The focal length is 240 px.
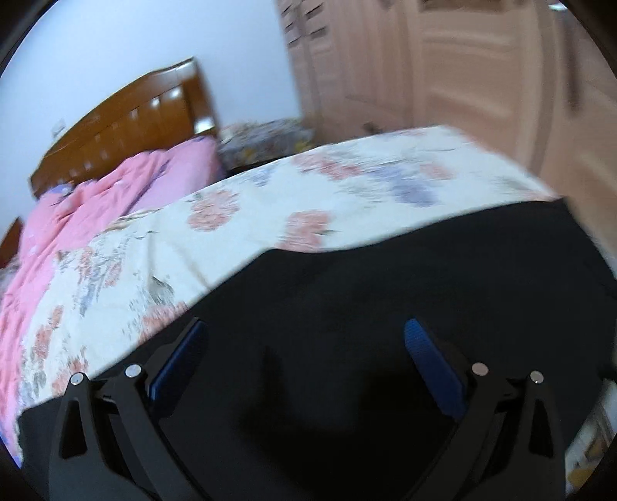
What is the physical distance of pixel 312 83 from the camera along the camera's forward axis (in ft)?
3.408

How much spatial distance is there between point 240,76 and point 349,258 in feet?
5.252

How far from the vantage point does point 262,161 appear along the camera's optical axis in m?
1.272

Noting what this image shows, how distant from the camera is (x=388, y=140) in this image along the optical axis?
1.269 ft

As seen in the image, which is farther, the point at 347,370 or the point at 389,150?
the point at 389,150

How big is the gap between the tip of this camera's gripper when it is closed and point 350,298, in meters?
0.045

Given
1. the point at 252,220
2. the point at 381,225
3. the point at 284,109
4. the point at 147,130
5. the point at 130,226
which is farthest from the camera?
the point at 284,109

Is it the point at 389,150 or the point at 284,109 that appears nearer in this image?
the point at 389,150

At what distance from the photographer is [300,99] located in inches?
51.99

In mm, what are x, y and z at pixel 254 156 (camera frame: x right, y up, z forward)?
(-300, 556, 1240)

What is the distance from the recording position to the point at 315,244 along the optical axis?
24.4 cm

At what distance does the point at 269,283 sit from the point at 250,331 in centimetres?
4.0

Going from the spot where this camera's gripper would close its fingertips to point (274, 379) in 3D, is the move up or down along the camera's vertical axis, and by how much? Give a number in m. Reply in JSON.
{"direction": "down", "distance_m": 0.050}

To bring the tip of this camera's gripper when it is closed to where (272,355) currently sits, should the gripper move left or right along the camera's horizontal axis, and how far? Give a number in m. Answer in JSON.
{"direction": "left", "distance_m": 0.024}

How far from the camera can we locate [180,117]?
1.119m

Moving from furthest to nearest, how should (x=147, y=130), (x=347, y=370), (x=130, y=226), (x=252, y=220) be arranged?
1. (x=147, y=130)
2. (x=130, y=226)
3. (x=252, y=220)
4. (x=347, y=370)

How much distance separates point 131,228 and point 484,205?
1.855 ft

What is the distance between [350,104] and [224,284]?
92.2 cm

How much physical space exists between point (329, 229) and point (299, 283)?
0.303 ft

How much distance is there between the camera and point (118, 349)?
0.185 metres

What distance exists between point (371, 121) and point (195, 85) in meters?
1.114

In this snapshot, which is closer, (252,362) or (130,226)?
(252,362)

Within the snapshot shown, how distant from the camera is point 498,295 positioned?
0.145 meters

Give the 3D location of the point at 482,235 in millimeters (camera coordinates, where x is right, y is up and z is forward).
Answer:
(167, 18, 183)

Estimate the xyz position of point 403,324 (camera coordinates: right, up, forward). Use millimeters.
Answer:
(65, -48, 147)

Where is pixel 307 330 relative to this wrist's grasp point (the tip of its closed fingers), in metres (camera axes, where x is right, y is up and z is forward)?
(0.001, -0.018, 0.029)

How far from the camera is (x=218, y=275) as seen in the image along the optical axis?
0.775 ft
